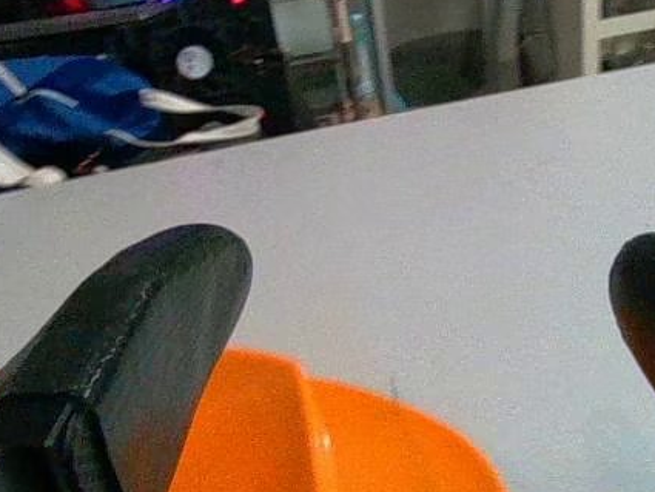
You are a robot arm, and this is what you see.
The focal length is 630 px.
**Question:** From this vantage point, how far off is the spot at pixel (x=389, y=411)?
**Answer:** 27.3 cm

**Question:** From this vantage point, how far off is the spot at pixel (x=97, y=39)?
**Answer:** 94.2 cm

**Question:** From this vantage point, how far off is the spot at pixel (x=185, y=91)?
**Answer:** 91.9 cm

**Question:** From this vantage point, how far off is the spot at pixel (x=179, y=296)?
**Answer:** 8.2 cm

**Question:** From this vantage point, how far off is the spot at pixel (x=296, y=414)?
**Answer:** 22.3 cm

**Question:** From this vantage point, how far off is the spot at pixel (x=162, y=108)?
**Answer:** 81.8 cm

